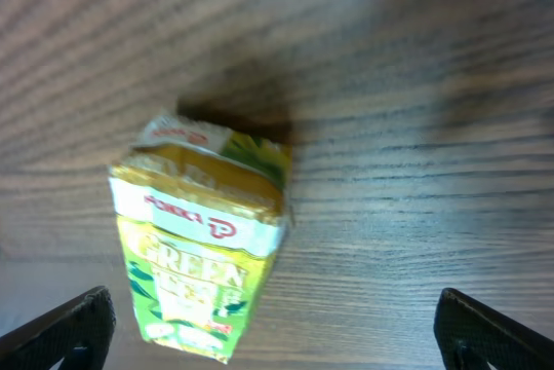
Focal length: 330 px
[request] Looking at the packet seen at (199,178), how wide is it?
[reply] about 0.054 metres
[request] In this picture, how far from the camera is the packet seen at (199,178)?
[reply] about 0.099 metres
